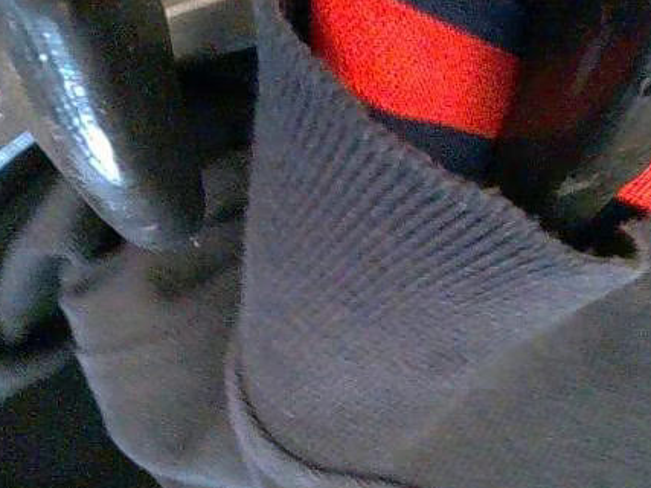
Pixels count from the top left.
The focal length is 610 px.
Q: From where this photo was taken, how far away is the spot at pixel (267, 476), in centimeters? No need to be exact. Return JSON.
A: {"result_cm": 11}
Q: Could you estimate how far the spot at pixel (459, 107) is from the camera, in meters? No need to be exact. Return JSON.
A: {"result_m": 0.08}
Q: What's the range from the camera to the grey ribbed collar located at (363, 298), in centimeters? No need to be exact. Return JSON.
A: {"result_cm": 8}
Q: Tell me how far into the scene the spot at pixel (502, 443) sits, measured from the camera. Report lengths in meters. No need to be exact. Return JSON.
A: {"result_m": 0.11}
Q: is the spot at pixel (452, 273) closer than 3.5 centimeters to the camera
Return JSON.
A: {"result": false}
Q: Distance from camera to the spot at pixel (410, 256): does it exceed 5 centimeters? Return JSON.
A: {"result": true}
